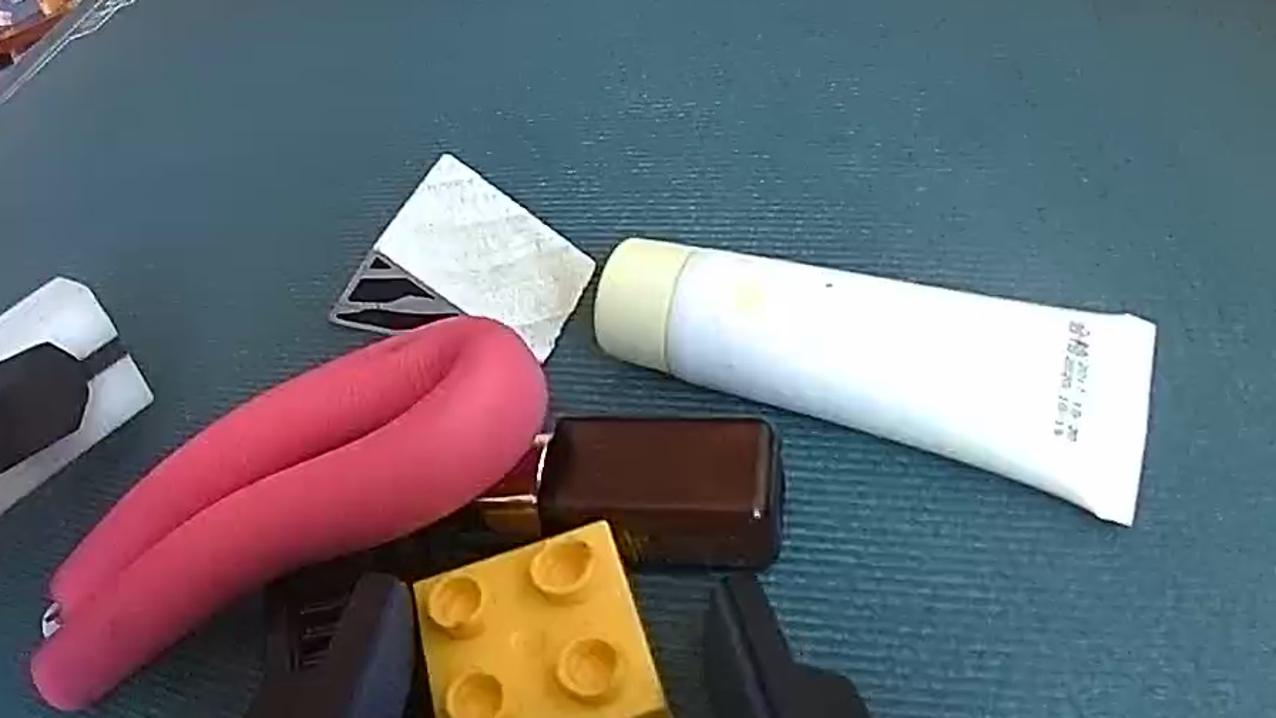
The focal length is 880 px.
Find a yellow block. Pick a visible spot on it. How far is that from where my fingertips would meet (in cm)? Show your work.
Where the fingertips would meet: pixel (563, 620), depth: about 12.9 cm
Yellow block: pixel (544, 684), depth: about 11.3 cm
Ahead = object depth - fingertip depth = 11.3 - 12.9 = -1.6 cm
Right of the fingertips: about -0.3 cm
Down from the fingertips: about 0.5 cm
Distance = sqrt(ahead^2 + right^2 + down^2) = sqrt((-1.6)^2 + (-0.3)^2 + 0.5^2) = 1.7 cm
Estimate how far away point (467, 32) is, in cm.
28.7
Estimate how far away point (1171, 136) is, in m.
0.174
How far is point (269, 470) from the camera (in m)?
0.141
